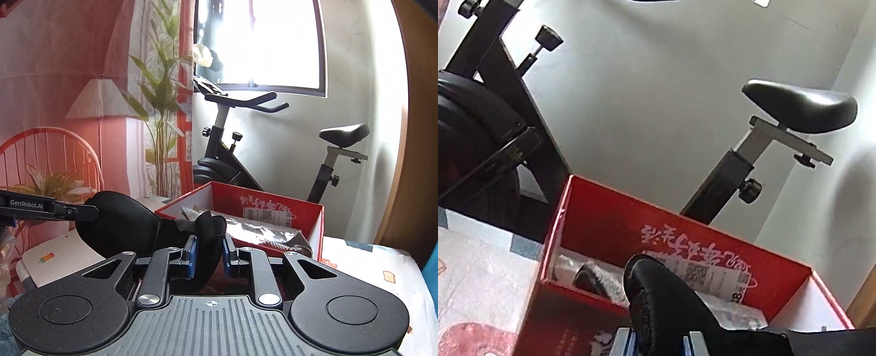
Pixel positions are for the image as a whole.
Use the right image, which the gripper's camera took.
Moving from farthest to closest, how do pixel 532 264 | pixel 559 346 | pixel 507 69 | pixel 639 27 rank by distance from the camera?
pixel 639 27 → pixel 507 69 → pixel 532 264 → pixel 559 346

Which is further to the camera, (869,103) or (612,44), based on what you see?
(612,44)

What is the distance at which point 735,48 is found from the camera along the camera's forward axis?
125.8 centimetres

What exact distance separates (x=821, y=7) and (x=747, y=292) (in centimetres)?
96.2

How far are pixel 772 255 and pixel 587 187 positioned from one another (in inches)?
8.84

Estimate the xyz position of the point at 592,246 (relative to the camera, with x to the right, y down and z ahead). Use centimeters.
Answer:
(-7.1, 7.5, 53.9)

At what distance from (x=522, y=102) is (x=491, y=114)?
6.9 centimetres

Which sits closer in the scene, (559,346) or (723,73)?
(559,346)

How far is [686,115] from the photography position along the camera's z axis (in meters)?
1.296

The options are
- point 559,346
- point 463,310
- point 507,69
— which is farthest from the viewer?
point 507,69

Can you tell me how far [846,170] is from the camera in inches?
42.71

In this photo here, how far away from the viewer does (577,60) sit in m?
1.231

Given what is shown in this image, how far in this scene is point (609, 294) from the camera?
36.3 centimetres

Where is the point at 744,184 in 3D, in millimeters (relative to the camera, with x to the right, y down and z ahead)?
(189, 13, 1067)

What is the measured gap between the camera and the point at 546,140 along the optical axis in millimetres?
997

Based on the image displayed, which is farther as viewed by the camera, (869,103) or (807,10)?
(807,10)

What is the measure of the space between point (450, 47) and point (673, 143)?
0.623 meters

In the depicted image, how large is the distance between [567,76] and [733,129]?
1.500 ft

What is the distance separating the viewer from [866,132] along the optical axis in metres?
1.060

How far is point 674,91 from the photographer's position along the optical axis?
1.276m

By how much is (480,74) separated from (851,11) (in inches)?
38.12

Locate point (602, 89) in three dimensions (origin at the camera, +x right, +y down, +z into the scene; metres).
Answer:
(-0.137, -0.225, 1.259)

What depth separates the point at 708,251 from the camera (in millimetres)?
551
